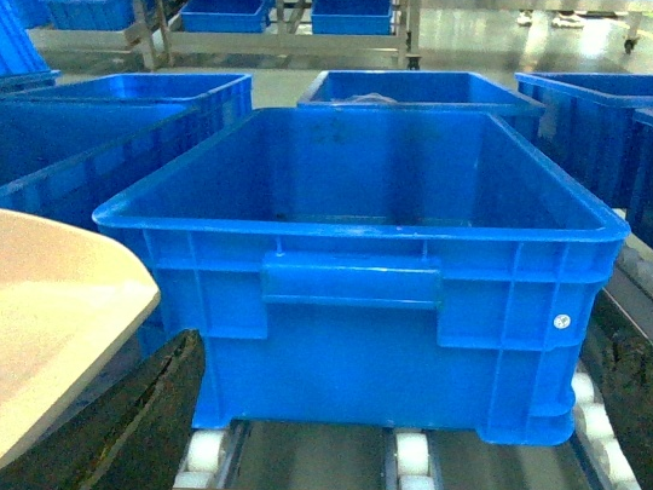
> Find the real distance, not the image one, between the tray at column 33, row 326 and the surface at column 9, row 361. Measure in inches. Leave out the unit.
0.9
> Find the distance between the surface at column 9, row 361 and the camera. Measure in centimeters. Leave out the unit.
24.9
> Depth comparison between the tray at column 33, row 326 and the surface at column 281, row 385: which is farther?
surface at column 281, row 385
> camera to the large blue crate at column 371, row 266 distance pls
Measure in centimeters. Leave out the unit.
26.8
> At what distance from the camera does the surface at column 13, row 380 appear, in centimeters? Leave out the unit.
23.9
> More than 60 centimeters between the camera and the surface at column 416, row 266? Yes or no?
No
